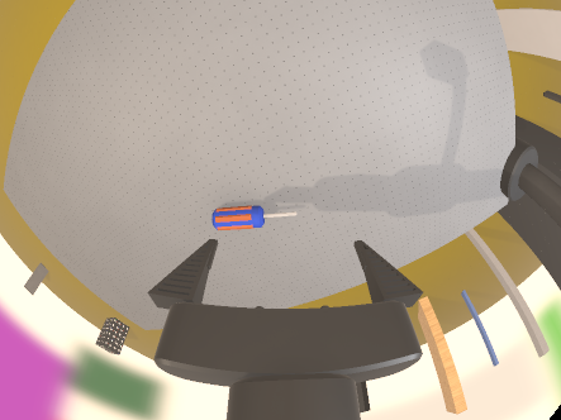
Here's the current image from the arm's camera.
Q: Find the depth of the screwdriver @ (242, 218).
A. 0.344 m
B. 0.198 m
C. 0.599 m
A: B
Q: For this image, determine the depth of the spot at pixel (158, 209).
A. 0.217 m
B. 0.476 m
C. 1.047 m
D. 0.099 m
A: A
Q: Is the spot at pixel (208, 153) less than 0.3 m away from where the picture was taken?
A. No
B. Yes
A: B
